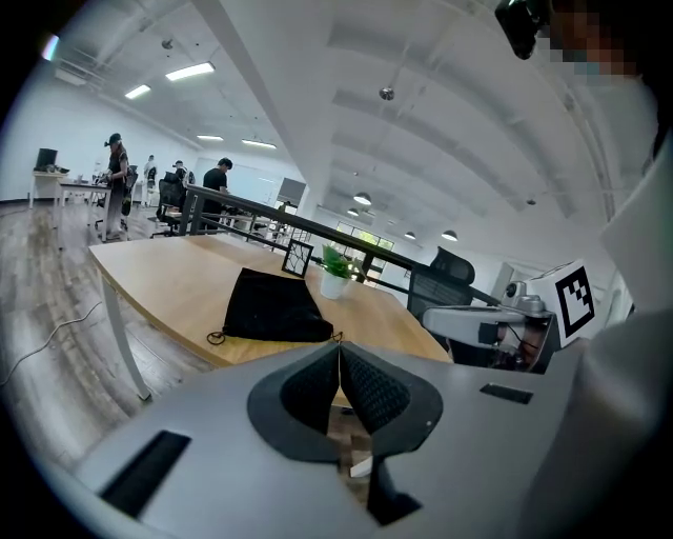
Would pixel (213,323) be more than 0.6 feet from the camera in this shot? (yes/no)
yes
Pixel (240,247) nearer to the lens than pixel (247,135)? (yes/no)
yes
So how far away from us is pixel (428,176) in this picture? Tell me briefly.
Approximately 12.3 feet.
